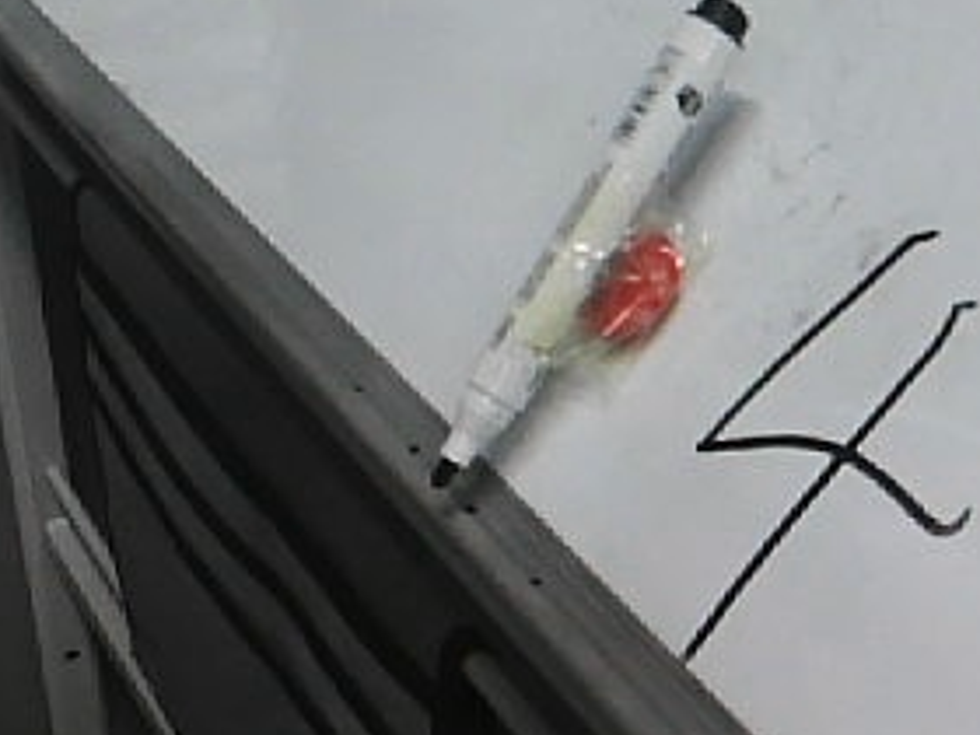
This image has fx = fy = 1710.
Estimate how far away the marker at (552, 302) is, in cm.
39.6
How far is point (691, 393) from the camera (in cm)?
38.3
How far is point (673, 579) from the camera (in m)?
0.363
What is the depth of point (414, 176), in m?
0.477
